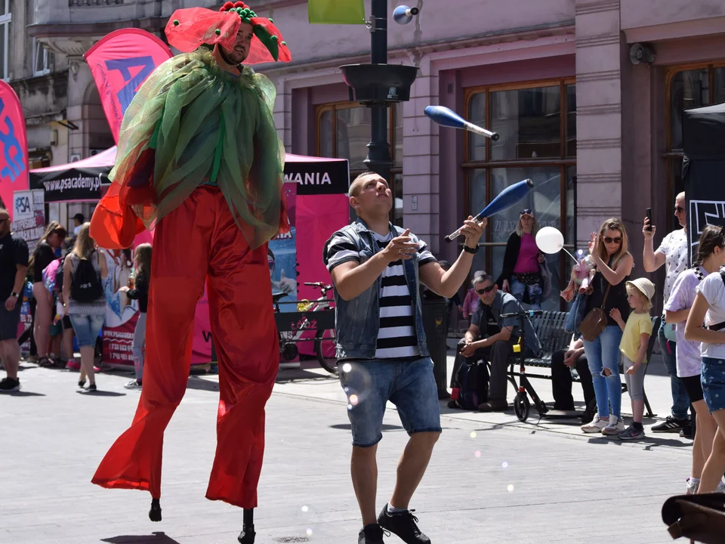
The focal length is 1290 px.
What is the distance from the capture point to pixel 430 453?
5566 millimetres

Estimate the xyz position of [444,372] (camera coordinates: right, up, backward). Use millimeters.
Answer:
(747, -912, -11750)

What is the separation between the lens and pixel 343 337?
219 inches

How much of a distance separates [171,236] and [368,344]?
1.01 m

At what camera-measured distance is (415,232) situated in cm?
1937

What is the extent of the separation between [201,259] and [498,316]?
5469 millimetres

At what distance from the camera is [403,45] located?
1893 centimetres

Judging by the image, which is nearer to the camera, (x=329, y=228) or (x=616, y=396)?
(x=616, y=396)

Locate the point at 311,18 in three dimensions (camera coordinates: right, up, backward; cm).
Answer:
(-45, 224, -1136)

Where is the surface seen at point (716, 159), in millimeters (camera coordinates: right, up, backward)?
(2413, 765, -8805)

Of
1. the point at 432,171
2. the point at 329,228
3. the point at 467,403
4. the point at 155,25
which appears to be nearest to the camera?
the point at 467,403

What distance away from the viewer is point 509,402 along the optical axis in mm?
11709

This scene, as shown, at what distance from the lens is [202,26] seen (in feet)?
19.4

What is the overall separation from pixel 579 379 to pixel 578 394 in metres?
1.78

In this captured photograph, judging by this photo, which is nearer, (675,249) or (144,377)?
(144,377)

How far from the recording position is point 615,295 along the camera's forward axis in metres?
9.70

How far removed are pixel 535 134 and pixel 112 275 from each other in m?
6.25

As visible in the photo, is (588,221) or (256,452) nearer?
(256,452)

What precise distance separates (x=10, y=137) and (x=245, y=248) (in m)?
13.6

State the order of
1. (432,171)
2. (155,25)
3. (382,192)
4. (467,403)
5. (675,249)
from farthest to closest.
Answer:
(155,25) > (432,171) > (467,403) > (675,249) > (382,192)

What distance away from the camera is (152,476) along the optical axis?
5827mm

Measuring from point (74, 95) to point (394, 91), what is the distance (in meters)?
18.1

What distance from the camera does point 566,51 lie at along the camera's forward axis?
16.7m
